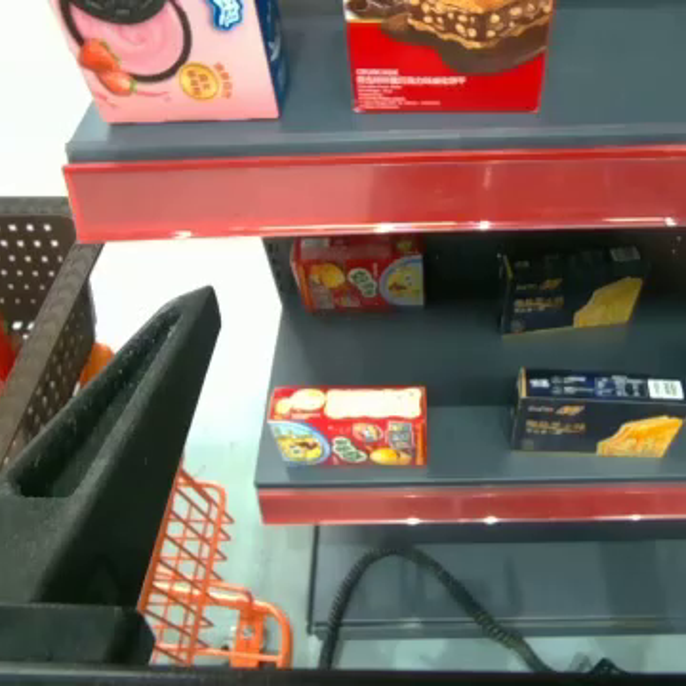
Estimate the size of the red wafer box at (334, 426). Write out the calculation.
True size ≈ 14.2 cm
Edges: (269, 426), (425, 426)
Apparent size = 425 − 269 = 156 px
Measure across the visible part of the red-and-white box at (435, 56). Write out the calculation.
True size ≈ 8.9 cm
Edges: (349, 56), (545, 56)
Apparent size = 545 − 349 = 196 px
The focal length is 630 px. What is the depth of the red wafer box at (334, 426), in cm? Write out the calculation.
Depth = focal length × true size ÷ apparent size = 630 × 14.2 ÷ 156 = 57.3 cm
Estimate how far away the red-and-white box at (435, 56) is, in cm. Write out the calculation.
Depth = focal length × true size ÷ apparent size = 630 × 8.9 ÷ 196 = 28.6 cm
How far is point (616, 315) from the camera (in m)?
0.71
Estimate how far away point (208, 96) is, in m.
0.29
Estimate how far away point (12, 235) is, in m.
0.36
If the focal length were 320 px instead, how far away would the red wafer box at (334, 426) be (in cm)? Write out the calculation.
Depth = focal length × true size ÷ apparent size = 320 × 14.2 ÷ 156 = 29.1 cm
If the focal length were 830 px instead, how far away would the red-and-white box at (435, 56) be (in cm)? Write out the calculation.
Depth = focal length × true size ÷ apparent size = 830 × 8.9 ÷ 196 = 37.7 cm
